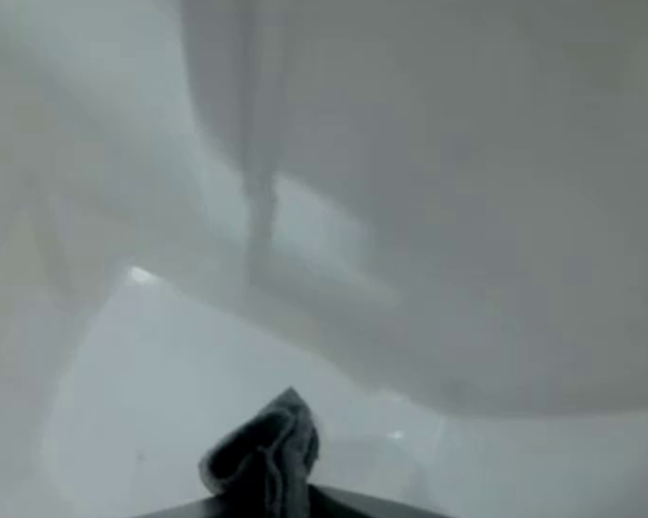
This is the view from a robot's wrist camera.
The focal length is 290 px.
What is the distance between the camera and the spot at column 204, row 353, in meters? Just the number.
0.124
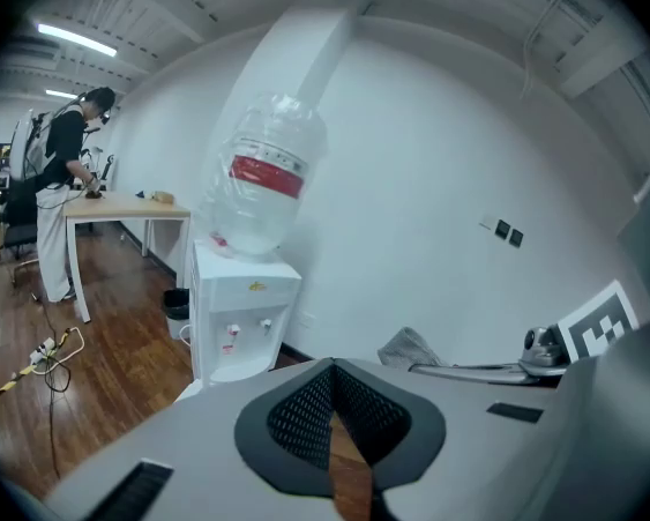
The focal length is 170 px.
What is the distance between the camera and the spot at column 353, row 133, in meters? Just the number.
0.867
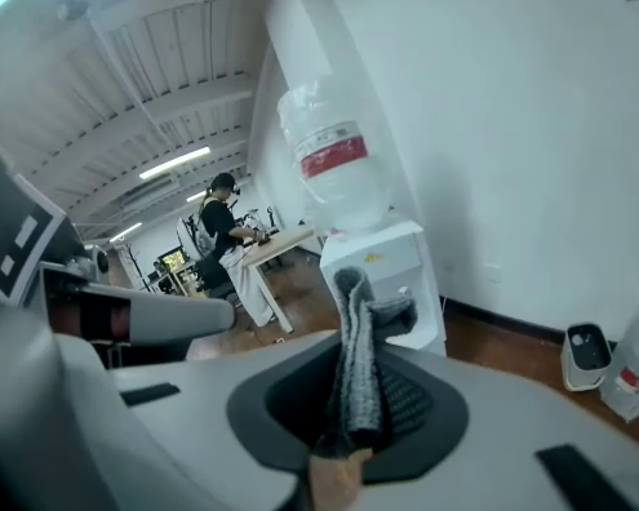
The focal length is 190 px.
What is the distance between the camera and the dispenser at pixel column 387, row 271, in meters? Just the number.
0.504
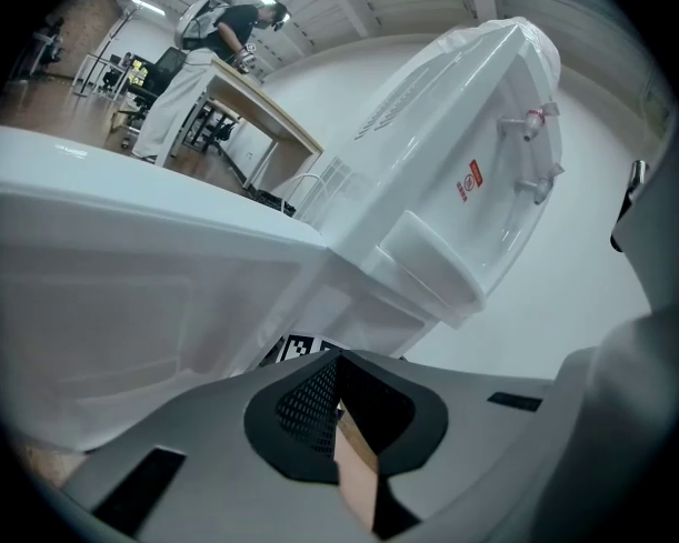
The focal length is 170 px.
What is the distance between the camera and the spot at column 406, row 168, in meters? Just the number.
0.098
